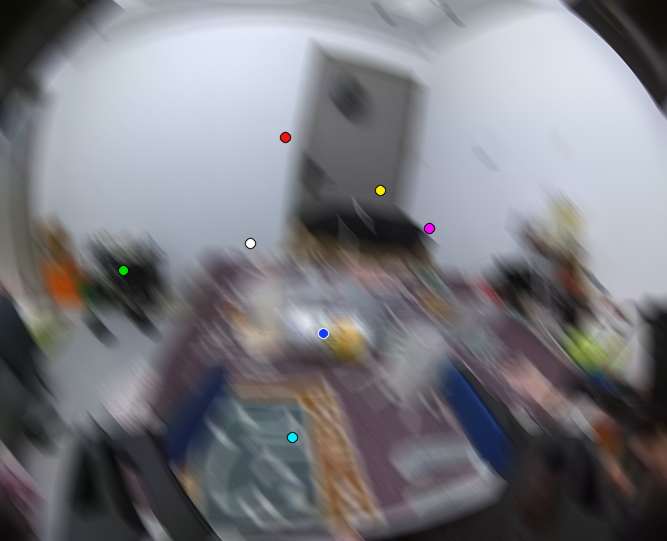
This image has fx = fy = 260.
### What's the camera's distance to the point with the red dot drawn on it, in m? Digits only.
1.6

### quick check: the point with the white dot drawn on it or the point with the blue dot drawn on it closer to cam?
point with the blue dot drawn on it

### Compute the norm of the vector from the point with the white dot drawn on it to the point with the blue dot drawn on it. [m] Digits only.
1.7

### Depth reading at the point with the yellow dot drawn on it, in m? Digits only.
1.9

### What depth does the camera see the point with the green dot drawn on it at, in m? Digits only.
1.4

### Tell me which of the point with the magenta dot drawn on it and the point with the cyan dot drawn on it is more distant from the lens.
point with the magenta dot drawn on it

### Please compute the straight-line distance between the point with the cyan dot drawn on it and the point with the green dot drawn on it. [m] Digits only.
1.9

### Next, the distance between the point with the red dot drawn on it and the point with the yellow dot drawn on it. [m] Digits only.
0.9

